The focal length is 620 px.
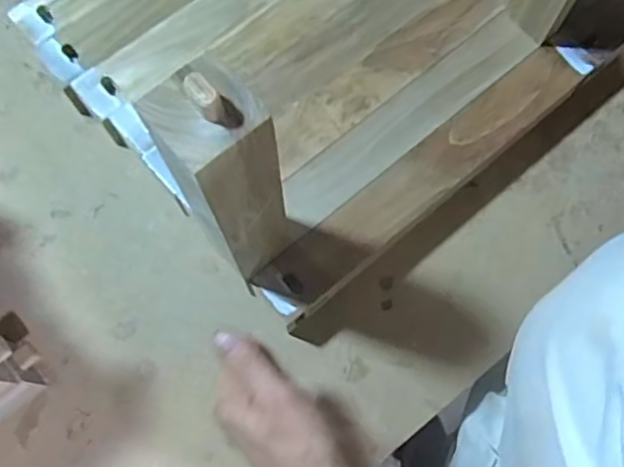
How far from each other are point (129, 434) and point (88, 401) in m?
0.043

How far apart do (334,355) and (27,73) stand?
380 millimetres

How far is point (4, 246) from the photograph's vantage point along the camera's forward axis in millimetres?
535

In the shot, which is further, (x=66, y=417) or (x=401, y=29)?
(x=401, y=29)

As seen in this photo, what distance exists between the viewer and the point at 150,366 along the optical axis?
500 millimetres

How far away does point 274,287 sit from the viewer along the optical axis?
479 mm

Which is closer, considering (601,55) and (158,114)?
(158,114)

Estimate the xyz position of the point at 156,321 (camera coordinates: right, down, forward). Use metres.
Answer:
(-0.128, 0.073, 0.514)

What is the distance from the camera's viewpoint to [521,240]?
54.0 centimetres

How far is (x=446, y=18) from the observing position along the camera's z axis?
0.558m

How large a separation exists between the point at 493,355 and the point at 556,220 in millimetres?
136

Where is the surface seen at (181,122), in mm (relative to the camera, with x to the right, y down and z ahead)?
(-59, -50, 284)

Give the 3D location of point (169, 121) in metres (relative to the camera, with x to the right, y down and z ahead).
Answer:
(-0.064, -0.050, 0.285)

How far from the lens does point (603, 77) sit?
1.906 ft

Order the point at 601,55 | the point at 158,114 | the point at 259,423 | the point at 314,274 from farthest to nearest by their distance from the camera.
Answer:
the point at 601,55, the point at 314,274, the point at 259,423, the point at 158,114

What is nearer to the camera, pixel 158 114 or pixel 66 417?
pixel 158 114

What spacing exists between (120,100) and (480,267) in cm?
33.4

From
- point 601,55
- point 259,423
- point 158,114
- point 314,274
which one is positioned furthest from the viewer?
point 601,55

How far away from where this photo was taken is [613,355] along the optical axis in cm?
28.3

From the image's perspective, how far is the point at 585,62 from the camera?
0.536 m

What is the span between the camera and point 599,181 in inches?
21.85

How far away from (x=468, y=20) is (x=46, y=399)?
1.570ft

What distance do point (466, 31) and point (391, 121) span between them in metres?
0.111
